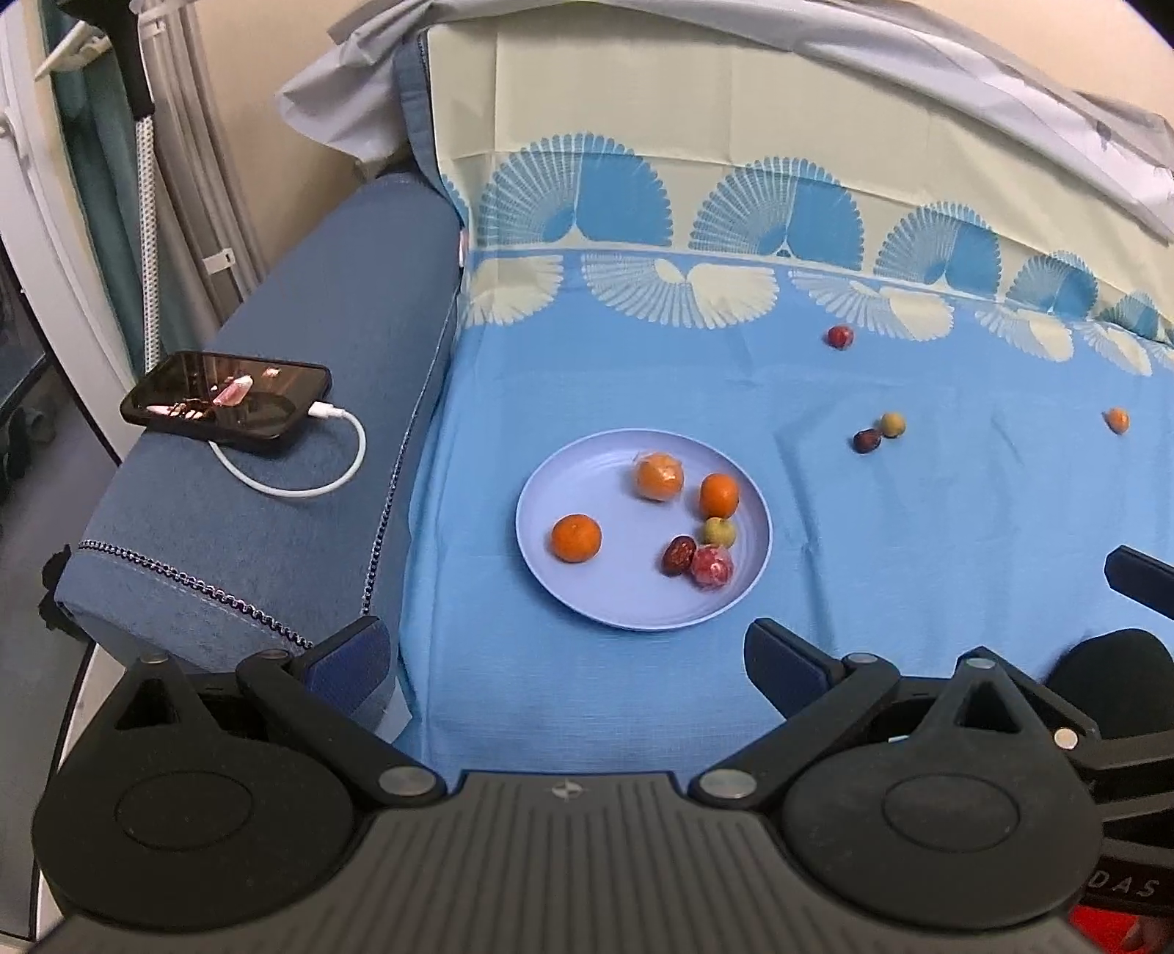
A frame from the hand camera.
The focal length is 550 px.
1. Would a ruler show the plastic-wrapped orange @ (658,472) as wider than 2 cm?
Yes
2. Estimate the distance between the camera and the blue cloth @ (980,525). No need to be exact.
41 cm
3. I want to know how far the plastic-wrapped orange @ (658,472) is from the camera. No need to be exact.
44 cm
4. Can you see whether the dark red fruit @ (837,336) or the phone @ (226,398) is farther from the camera?
The dark red fruit
5. What is the distance between the plastic-wrapped orange @ (658,472) and the phone @ (226,398), measured point to point? No need to be exact.
33 cm
